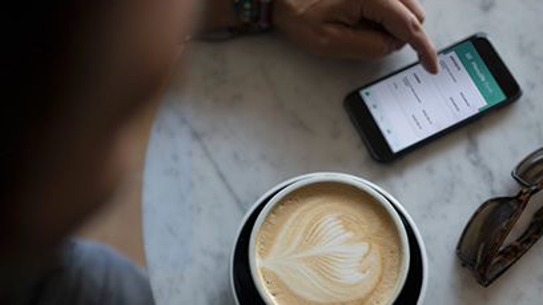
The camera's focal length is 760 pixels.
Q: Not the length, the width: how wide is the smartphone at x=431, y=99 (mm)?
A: roughly 61mm
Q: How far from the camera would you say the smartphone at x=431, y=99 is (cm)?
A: roughly 61.1cm
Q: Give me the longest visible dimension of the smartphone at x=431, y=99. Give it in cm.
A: roughly 12.8cm
